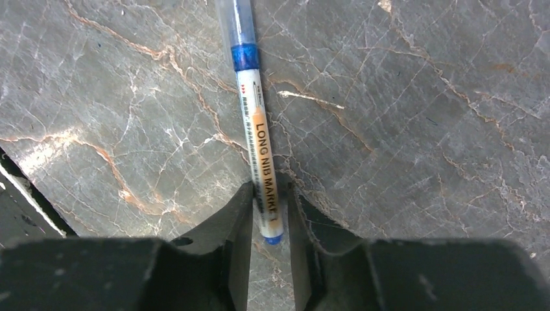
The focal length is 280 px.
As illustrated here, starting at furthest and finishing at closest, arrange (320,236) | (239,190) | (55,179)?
1. (55,179)
2. (239,190)
3. (320,236)

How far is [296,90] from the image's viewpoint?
138 mm

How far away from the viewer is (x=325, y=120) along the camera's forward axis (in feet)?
0.465

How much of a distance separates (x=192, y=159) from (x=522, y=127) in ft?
0.554

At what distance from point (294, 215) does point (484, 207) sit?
0.365ft

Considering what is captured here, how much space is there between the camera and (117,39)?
135 mm

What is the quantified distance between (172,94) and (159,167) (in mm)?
41

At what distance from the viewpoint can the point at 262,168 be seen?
5.40 inches

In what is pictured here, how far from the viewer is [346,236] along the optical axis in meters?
0.079

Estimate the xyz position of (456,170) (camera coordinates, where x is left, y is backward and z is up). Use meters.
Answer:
(-0.096, -0.146, -0.007)

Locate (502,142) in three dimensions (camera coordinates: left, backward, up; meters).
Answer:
(-0.116, -0.141, 0.007)

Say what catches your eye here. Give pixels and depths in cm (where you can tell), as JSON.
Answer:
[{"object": "white marker pen", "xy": [259, 129], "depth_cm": 13.2}, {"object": "clear cap", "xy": [235, 19]}]

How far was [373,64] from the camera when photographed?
0.133 meters

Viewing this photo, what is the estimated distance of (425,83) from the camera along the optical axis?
0.135 metres

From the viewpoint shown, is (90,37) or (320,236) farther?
(90,37)

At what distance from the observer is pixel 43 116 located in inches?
5.80

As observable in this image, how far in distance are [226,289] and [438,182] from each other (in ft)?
0.419
